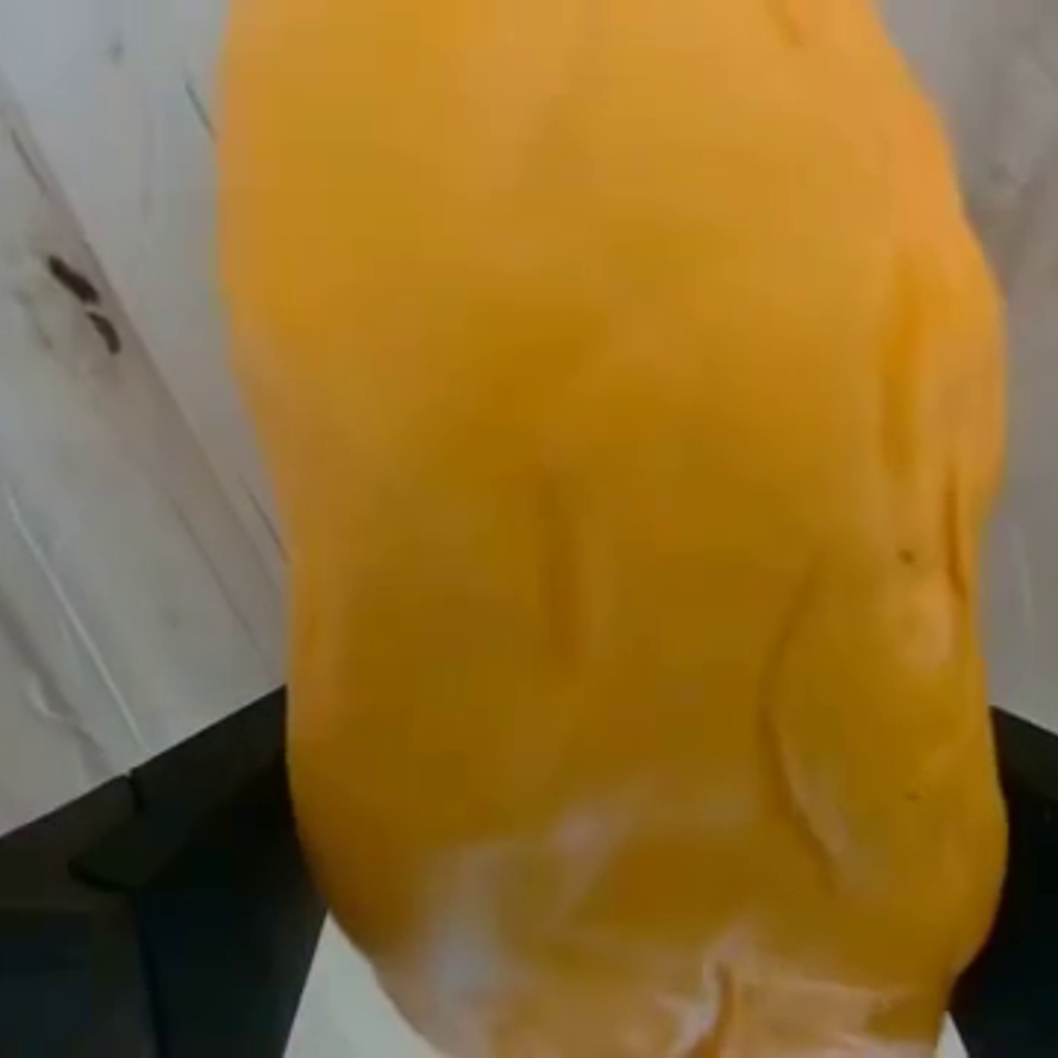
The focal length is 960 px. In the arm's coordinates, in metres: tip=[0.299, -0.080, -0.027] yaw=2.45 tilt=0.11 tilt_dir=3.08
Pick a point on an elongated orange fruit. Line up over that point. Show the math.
Elongated orange fruit: pixel (603, 501)
Spot straight below the gripper: (609, 696)
Error right in the picture ≈ -0.009 m
Error up in the picture ≈ 0.034 m
Picture right, in the arm's axes = (cos(yaw), sin(yaw)) = (cos(2.45), sin(2.45)) = (-0.770, 0.638)
Picture up, in the arm's axes = (-sin(yaw), cos(yaw)) = (-0.638, -0.770)
Move = error right × picture right + error up × picture up = -0.009 × (-0.770, 0.638) + 0.034 × (-0.638, -0.770) = (-0.015, -0.032) m
Target = tip + move = (0.299, -0.080) + (-0.015, -0.032) = (0.284, -0.112) m
Length of the move = √((-0.015)² + (-0.032)²) = 0.035 m
Lined up to begin with (within 0.02 m)? 0.035 ≥ 0.02, so no
